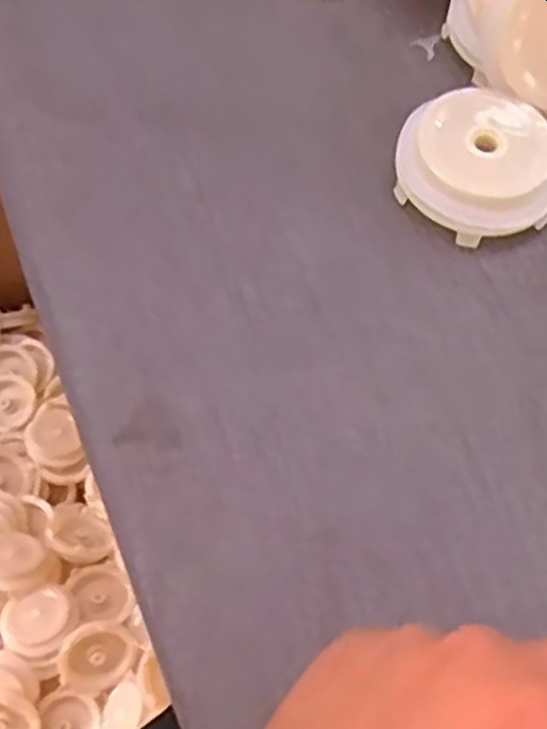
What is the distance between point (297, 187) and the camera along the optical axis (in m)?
0.294

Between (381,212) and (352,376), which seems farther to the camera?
(381,212)

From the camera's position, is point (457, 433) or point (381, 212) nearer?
point (457, 433)

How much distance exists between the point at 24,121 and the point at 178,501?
0.151m

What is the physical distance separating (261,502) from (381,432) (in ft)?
0.140

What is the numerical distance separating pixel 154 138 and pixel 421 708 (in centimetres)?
21.8

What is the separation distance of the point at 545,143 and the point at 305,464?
0.455 feet

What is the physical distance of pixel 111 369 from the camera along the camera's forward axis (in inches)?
10.34

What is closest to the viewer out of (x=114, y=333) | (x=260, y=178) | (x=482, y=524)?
(x=482, y=524)

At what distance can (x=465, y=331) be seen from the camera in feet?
0.866

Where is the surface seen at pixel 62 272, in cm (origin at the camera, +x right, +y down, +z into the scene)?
(-6.9, -3.0, 27.6)

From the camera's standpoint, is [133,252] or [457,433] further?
[133,252]

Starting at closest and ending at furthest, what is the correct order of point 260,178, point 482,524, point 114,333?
point 482,524
point 114,333
point 260,178

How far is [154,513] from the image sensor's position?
9.56 inches

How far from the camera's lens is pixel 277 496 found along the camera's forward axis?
0.800 feet

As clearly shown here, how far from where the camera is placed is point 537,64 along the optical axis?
27.8cm

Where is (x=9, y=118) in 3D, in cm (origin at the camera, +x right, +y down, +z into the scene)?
(-9.3, -8.7, 30.1)

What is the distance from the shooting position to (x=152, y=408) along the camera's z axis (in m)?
0.257

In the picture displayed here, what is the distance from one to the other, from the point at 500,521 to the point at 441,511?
18 mm

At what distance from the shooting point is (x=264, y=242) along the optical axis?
0.935 ft

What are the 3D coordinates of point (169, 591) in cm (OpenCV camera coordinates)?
(-2.9, 6.5, 23.3)

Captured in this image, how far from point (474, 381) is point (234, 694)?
4.66 inches

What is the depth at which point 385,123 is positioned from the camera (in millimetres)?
303
